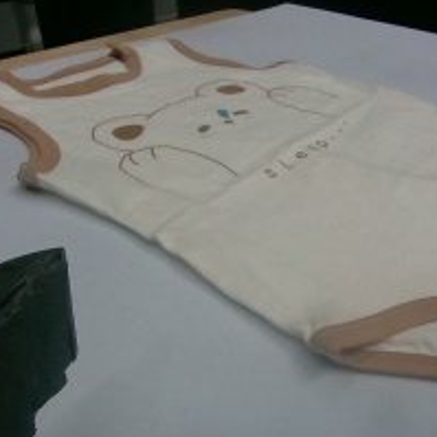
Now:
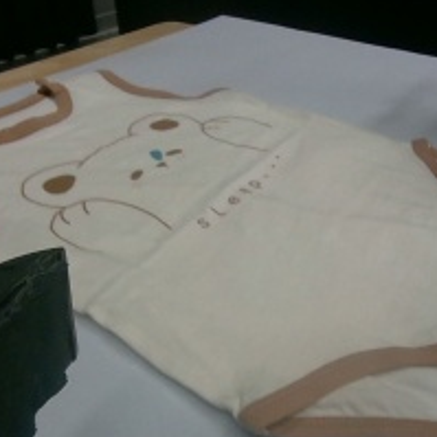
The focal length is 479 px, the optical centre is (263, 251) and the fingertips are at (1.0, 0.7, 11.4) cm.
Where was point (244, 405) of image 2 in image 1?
[316, 332]
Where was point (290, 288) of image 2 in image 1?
[361, 235]
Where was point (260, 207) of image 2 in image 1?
[327, 163]
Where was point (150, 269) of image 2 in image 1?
[218, 207]
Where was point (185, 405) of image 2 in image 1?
[254, 328]
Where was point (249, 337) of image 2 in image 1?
[319, 273]
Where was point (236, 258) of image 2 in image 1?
[304, 204]
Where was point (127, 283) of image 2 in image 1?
[195, 217]
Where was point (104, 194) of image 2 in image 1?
[171, 142]
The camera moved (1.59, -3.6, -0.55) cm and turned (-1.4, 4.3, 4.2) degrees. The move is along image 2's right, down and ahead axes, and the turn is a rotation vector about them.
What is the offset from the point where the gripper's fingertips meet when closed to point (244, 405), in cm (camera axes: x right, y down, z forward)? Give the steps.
Match in image 1: (316, 332)
Lens distortion: small
Corrected for the turn = (316, 332) rotated by (1.4, -4.3, -4.2) degrees = (285, 317)
Shift in y = 317 - 405 = -88 px
Pixels from centre = 317 - 251 = 66 px
Depth = (focal length * move down - pixels from centre * move ahead) / shift = (479 * (-3.6) - 66 * (-0.55)) / (-88) = (-1724.4 - (-36.3)) / (-88) = -1688.1 / (-88) = 19.2 cm
Right of the camera = (x - centre x) * depth / focal length = (244 - 263) * 19.2 / 479 = -0.8 cm
Down from the camera = (y - centre y) * depth / focal length = (405 - 251) * 19.2 / 479 = 6.2 cm
From the fingertips = (right, down, depth) - fingertips = (-0.8, 6.2, 19.2) - (1.0, 0.7, 11.4) = (-1.8, 5.5, 7.8) cm
Is that point where the fingertips would close? no
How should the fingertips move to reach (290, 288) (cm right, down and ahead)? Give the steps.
Match in image 1: (361, 235)
Lens distortion: small
Corrected for the turn = (361, 235) rotated by (1.4, -4.3, -4.2) degrees = (322, 218)
Shift in y = 218 - 288 = -70 px
Pixels from centre = 218 - 251 = -33 px
Depth = (focal length * move down - pixels from centre * move ahead) / shift = (479 * (-3.6) - (-33) * (-0.55)) / (-70) = (-1724.4 - 18.15) / (-70) = -1742.55 / (-70) = 24.9 cm
Right of the camera = (x - centre x) * depth / focal length = (290 - 263) * 24.9 / 479 = 1.4 cm
Down from the camera = (y - centre y) * depth / focal length = (288 - 251) * 24.9 / 479 = 1.9 cm
From the fingertips = (right, down, depth) - fingertips = (1.4, 1.9, 24.9) - (1.0, 0.7, 11.4) = (0.4, 1.2, 13.5) cm
Is that point where the fingertips would close? no
